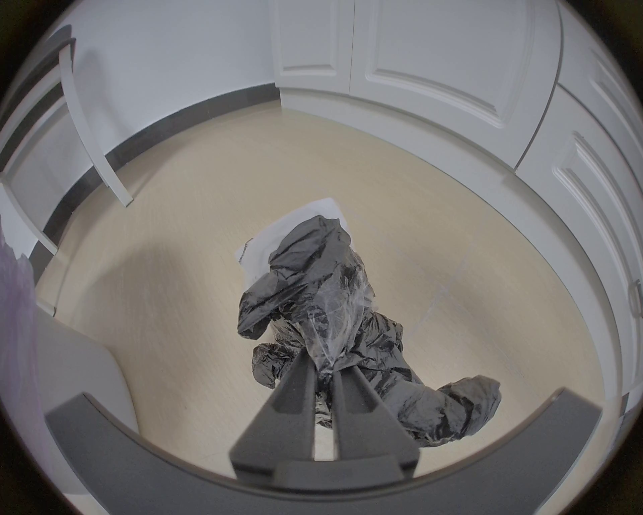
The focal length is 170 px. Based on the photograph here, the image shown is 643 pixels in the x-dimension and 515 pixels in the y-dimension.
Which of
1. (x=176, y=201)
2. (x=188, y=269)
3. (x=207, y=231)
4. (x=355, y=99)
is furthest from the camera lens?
(x=355, y=99)

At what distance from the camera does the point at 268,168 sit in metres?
0.28

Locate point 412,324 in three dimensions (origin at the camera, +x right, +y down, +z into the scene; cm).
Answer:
(8.4, 6.1, 14.2)

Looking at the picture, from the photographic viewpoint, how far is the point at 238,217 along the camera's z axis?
0.700 ft

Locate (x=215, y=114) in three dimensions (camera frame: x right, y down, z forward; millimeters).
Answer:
(-477, -643, 567)

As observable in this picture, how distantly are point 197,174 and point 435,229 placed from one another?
430mm

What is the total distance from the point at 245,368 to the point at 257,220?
0.16 m

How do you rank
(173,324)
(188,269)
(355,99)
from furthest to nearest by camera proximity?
(355,99) → (188,269) → (173,324)

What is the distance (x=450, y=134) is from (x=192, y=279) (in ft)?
1.53

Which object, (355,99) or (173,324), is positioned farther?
(355,99)

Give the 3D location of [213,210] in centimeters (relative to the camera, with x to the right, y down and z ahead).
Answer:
(-15.6, -6.9, 22.2)

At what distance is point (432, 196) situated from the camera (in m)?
0.24

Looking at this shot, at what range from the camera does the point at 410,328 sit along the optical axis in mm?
140

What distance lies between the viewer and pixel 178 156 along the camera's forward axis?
0.36 m

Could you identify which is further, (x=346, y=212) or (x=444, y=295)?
(x=346, y=212)

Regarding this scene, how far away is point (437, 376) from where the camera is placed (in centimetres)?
11.5

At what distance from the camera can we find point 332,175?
26.6 cm

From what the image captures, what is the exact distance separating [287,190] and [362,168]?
140 millimetres

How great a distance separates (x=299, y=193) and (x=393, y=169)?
183 mm

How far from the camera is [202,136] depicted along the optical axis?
0.43 meters

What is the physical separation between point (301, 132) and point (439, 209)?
14.54 inches

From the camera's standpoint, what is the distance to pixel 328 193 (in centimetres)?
23.7

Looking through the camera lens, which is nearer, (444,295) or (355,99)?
(444,295)
